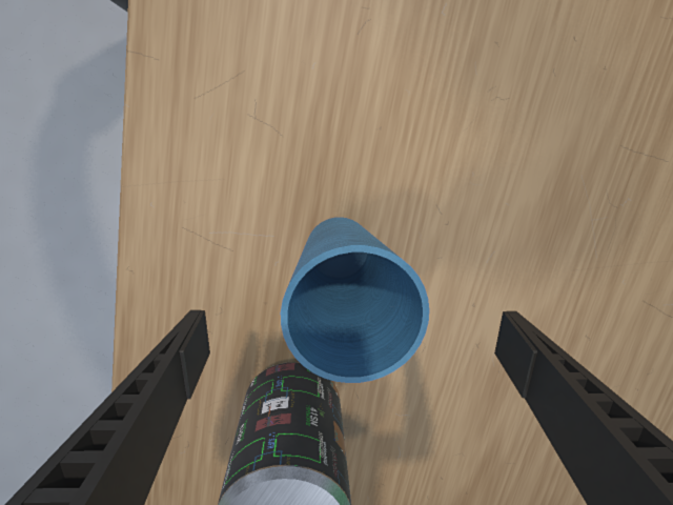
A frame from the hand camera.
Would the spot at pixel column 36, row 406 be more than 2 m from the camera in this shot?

no

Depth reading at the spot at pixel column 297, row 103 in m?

roughly 0.263 m

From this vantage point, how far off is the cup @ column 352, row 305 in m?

roughly 0.252 m

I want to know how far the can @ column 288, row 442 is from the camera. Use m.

roughly 0.227 m

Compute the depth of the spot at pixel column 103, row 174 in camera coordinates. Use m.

roughly 1.098 m

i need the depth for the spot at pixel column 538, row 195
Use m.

roughly 0.289 m

